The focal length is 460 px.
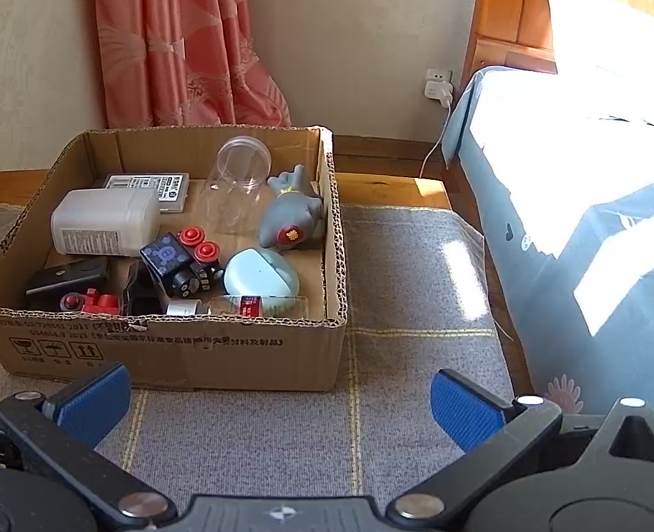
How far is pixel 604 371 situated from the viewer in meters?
0.618

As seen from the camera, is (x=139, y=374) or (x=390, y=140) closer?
(x=139, y=374)

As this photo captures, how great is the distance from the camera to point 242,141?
43.0 centimetres

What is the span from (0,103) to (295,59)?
1.014 m

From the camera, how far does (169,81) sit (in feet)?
2.763

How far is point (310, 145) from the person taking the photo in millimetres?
455

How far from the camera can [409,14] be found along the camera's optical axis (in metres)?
1.272

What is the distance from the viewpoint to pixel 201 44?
0.946 metres

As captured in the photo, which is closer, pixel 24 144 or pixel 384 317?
pixel 384 317

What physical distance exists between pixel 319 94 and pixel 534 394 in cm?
109.5

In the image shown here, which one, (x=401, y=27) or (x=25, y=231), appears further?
(x=401, y=27)

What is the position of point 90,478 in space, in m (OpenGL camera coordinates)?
(-0.034, -0.032, -0.058)

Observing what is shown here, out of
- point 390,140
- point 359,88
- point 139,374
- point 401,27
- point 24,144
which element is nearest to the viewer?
point 139,374

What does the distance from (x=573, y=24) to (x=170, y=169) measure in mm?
1185

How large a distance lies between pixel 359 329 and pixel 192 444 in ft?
0.505

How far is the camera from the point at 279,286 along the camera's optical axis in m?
0.335

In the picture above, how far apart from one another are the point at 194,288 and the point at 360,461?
0.565 feet

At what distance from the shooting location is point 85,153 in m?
0.422

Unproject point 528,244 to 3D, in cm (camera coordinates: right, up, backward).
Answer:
(41.6, 4.3, -90.3)

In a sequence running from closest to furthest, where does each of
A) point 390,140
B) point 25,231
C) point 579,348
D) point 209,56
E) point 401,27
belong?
1. point 25,231
2. point 579,348
3. point 209,56
4. point 401,27
5. point 390,140

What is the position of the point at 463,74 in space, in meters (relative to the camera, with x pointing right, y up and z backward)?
(0.428, 0.578, -1.304)

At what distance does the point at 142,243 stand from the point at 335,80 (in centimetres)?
122.1

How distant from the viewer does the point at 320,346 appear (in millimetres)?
276
